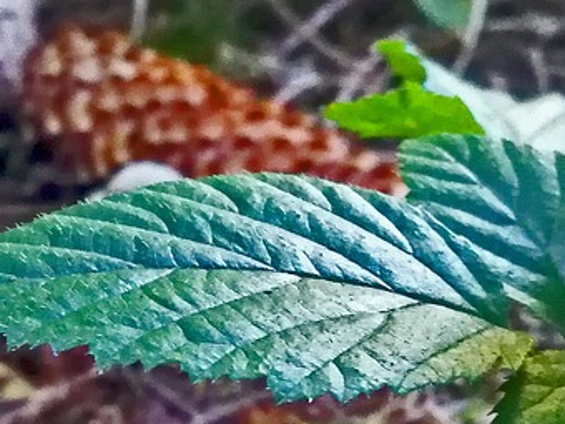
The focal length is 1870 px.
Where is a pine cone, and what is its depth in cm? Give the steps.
Pixel: (178, 117)
Edges: (29, 78), (399, 177)
Size in the image = sqrt((399 - 29)^2 + (177 - 78)^2) = 383 px
True size ≈ 7.6 cm
Distance = focal length * true size / size in the image = 1870 * 7.6 / 383 = 37.1 cm
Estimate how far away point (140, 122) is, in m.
0.37
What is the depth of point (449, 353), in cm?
20.1
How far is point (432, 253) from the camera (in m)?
0.21
